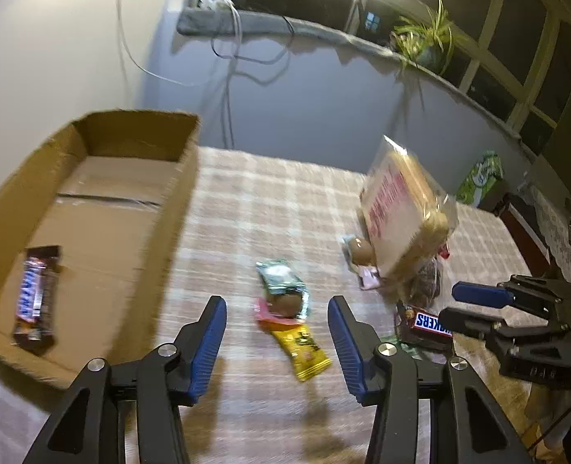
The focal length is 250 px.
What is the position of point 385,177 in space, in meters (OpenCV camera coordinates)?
(0.092, -0.050, 0.216)

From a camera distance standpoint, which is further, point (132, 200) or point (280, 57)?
point (280, 57)

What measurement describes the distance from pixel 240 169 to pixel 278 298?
169 mm

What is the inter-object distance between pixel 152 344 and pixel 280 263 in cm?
11.8

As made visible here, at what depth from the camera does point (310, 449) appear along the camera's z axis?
0.112 meters

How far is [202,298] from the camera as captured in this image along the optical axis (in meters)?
0.171

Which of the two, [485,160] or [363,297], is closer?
[363,297]

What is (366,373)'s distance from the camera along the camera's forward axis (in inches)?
2.70

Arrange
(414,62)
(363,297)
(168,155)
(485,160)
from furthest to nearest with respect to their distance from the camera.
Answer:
(485,160)
(414,62)
(168,155)
(363,297)

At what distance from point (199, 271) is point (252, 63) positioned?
1.905 feet

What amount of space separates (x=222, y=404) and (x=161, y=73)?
72.5cm

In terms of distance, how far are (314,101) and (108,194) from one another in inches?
23.22

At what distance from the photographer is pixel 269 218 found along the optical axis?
0.797ft

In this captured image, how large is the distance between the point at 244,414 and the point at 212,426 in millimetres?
21

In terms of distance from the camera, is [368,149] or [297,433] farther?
[368,149]

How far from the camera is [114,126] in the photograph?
224mm

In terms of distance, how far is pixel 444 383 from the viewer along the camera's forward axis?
0.194ft

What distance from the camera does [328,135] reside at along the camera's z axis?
70.6 cm

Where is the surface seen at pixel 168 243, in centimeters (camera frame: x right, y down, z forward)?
(-8.7, 0.9, 17.2)

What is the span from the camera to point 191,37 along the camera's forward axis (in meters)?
0.459

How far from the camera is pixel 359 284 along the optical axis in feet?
0.707

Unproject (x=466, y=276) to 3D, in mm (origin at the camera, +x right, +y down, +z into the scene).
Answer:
(236, 56, 261)

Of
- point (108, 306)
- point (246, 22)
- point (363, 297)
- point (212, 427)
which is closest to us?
point (212, 427)
